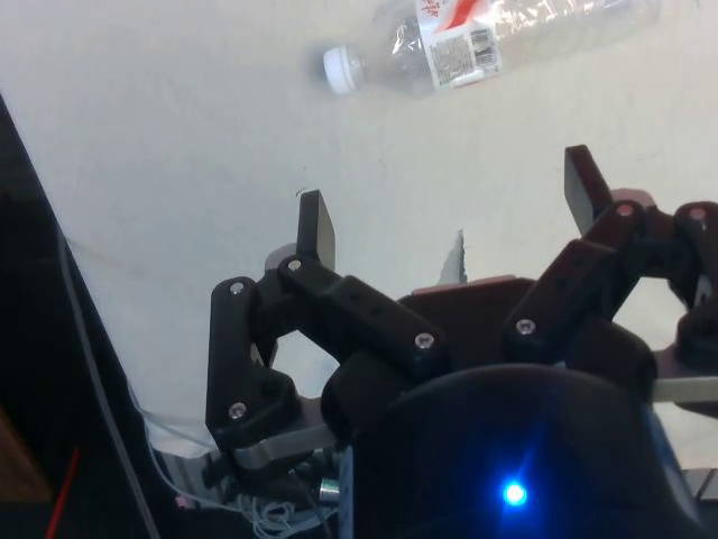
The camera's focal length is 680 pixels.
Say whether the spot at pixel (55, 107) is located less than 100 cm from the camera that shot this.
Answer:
Yes
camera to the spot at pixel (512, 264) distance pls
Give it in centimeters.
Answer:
Approximately 66.4 cm
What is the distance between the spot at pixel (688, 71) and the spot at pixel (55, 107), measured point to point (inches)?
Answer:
Approximately 19.6 in
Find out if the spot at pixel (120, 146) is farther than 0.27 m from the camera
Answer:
Yes
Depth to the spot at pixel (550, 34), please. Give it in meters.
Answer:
Approximately 0.480 m
